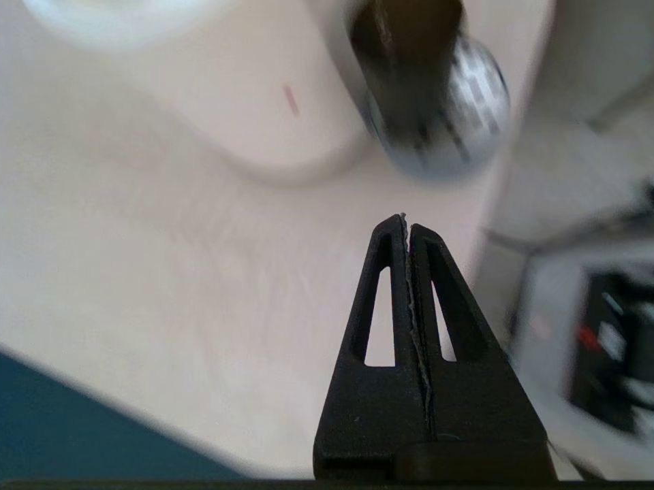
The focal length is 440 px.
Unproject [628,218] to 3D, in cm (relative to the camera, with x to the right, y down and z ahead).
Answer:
(70.6, -6.2, 98.1)

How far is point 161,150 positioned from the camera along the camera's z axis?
0.525 m

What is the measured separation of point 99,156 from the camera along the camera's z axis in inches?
21.72

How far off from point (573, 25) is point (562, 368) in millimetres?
920

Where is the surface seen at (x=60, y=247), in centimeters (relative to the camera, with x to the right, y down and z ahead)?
(-31.0, 0.3, 54.3)

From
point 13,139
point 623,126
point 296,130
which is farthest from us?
point 623,126

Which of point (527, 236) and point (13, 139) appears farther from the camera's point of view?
point (527, 236)

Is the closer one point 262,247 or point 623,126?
point 262,247

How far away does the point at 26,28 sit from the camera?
0.630 meters

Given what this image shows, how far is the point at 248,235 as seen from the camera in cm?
46.8

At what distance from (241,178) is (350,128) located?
14.0 centimetres

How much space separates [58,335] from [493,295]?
916 mm

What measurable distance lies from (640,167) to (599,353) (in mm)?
532

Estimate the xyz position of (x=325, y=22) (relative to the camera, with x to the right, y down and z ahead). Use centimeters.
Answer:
(-0.1, -14.8, 29.7)

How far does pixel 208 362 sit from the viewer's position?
454 mm

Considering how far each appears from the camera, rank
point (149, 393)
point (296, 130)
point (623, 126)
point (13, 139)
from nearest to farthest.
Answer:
point (296, 130)
point (149, 393)
point (13, 139)
point (623, 126)

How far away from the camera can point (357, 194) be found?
439mm

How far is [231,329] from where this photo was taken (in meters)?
0.453

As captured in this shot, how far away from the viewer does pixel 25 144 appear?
0.593 metres

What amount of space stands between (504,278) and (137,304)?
880mm

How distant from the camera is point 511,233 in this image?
43.57 inches

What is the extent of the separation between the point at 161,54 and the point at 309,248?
0.734ft
